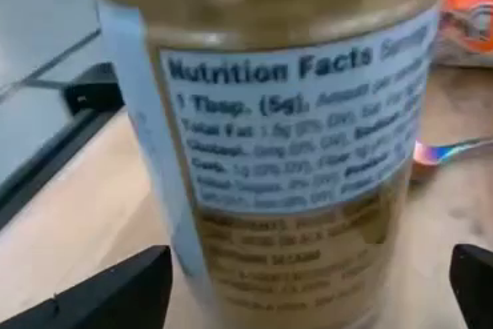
Along its own axes, the gripper should go toward the spoon by 1.9 in right and 0.5 in up.
The approach-axis offset between the TCP and the spoon is 2.0 in.
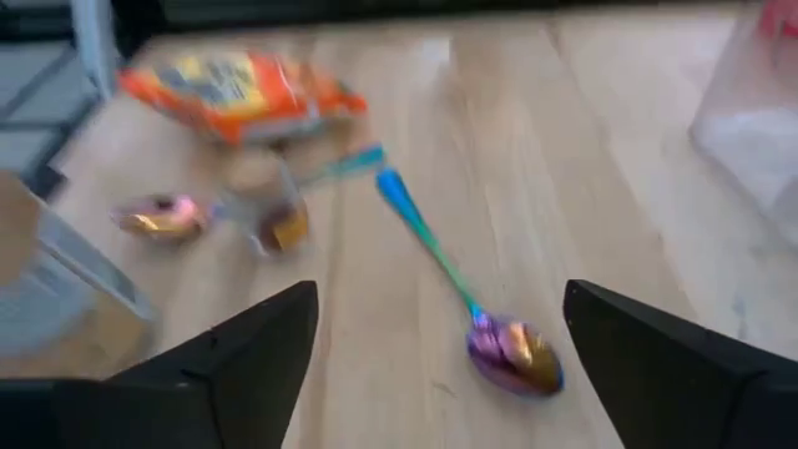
Along its own axes, the gripper should go toward the orange snack bag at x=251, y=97 by 4.2 in left and 1.7 in up.
The approach-axis offset between the TCP and the small cork-topped spice jar is 4.0 in.
